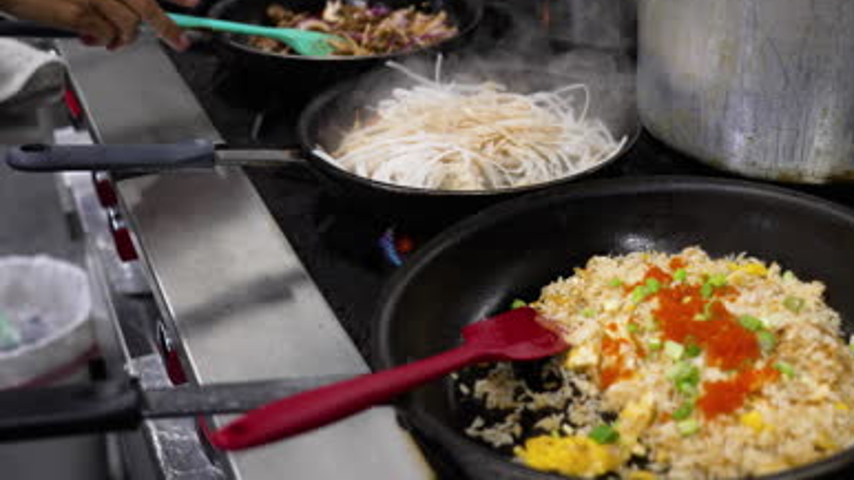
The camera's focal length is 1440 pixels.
Operator: Work out how far the black frying pan at column 313, row 1 is from the camera's viewpoint.
Robot: 1.70 metres
Operator: What's the length of the vector from the red plastic spatula at column 390, row 383 to the green plastic spatula at column 277, row 34?
Robot: 0.67 metres
Operator: i need the depth for the green plastic spatula at column 277, row 34
Robot: 1.51 metres
